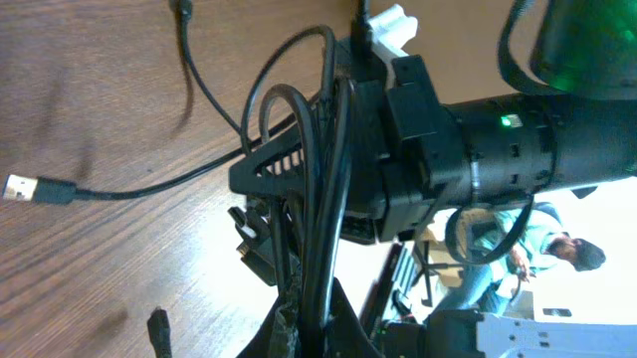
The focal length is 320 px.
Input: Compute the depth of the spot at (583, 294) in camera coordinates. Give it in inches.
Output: 96.6 in.
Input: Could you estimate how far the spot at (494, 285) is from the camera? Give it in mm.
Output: 2380 mm.
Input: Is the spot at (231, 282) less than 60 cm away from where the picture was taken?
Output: Yes.
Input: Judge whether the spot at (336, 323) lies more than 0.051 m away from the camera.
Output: Yes.
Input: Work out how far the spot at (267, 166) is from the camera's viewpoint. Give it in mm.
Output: 170 mm.
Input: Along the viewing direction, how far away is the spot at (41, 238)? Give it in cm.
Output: 21.7 cm.
